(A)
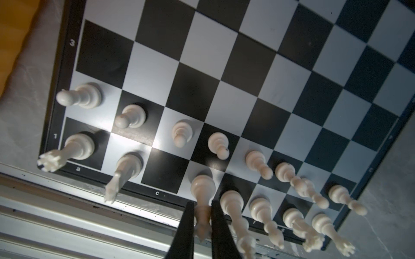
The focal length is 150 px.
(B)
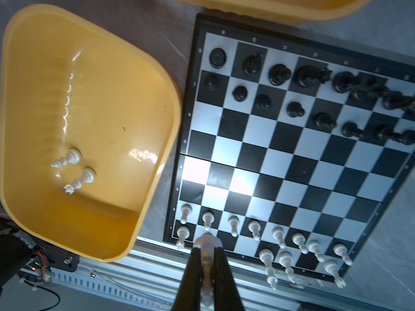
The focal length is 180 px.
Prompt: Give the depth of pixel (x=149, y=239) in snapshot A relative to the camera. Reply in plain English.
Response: I'd estimate 16.0 cm.

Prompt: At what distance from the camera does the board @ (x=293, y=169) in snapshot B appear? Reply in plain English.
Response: Close to 22.7 cm.

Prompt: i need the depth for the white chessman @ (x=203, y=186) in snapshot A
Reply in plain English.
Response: Close to 11.0 cm.

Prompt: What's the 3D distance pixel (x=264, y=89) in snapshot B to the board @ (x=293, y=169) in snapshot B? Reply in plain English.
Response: Somewhere around 10.0 cm.

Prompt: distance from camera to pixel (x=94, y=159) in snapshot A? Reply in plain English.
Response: Its depth is about 11.4 cm.

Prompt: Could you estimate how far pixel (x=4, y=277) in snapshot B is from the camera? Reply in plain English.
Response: It's 27.6 cm away.

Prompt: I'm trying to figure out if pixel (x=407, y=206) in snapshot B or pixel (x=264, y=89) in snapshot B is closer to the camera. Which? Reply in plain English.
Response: Pixel (x=264, y=89) in snapshot B is closer to the camera.

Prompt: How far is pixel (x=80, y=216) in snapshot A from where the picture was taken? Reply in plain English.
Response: 14.9 cm, roughly.

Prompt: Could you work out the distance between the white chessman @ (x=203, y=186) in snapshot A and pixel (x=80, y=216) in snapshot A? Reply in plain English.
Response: That's roughly 13.9 cm.

